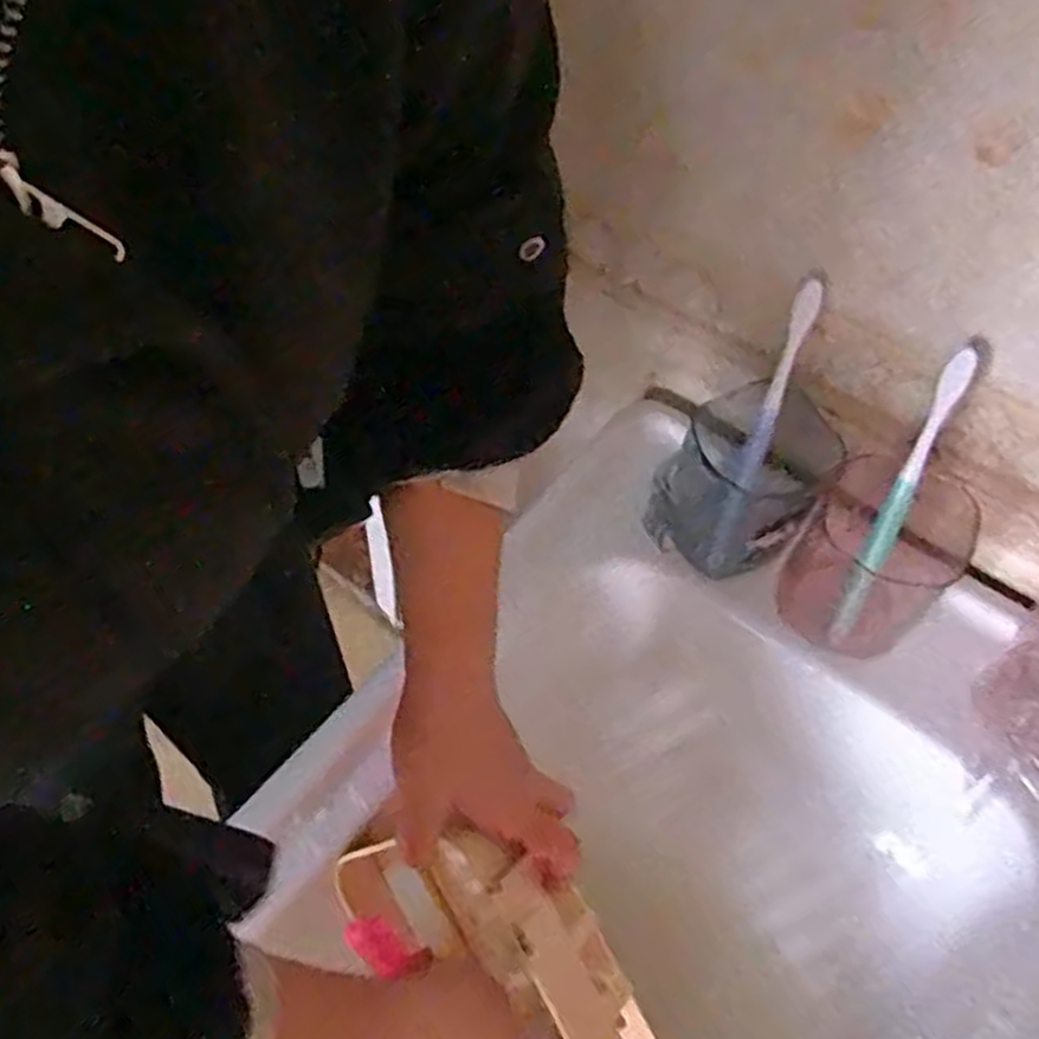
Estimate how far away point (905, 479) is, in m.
0.482
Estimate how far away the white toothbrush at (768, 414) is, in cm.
52.8
